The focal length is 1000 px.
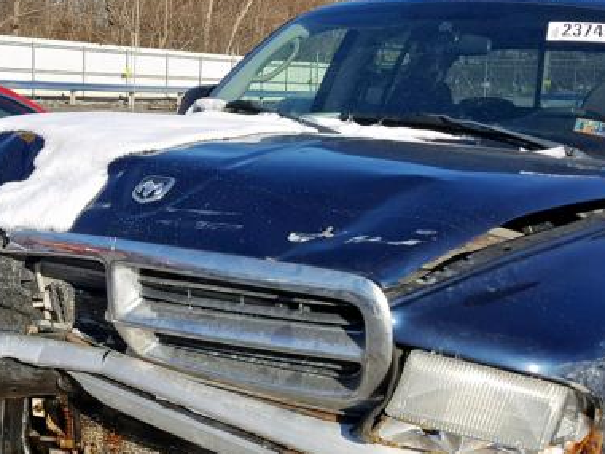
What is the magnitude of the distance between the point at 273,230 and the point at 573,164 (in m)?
1.08

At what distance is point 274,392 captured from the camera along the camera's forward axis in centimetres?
220

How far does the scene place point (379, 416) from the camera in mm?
2058

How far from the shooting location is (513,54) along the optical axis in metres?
3.71

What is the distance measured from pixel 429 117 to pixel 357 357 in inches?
58.2

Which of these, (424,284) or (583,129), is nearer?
(424,284)

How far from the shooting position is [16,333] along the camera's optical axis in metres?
2.52

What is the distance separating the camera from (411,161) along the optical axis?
8.80ft

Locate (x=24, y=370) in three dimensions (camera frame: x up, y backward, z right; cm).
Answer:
(-35, -241, -69)

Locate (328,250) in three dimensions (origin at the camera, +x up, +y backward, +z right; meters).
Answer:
(-0.05, -2.20, 0.06)

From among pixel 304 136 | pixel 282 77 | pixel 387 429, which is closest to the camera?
pixel 387 429

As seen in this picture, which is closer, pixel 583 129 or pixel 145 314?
pixel 145 314

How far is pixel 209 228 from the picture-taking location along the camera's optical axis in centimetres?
235

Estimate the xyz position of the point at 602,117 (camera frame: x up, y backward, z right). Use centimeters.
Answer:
(36, -341, 99)

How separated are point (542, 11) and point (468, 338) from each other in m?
2.13

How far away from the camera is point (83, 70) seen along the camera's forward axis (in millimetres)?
30172

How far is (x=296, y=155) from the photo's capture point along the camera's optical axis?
2710 millimetres

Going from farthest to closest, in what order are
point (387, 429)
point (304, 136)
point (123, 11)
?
point (123, 11) → point (304, 136) → point (387, 429)

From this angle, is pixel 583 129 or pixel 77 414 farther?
pixel 583 129

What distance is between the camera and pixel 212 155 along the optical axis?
2.70 metres

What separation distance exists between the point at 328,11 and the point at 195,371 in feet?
8.36

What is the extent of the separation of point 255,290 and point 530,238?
667 millimetres

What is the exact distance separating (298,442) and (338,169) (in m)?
0.77
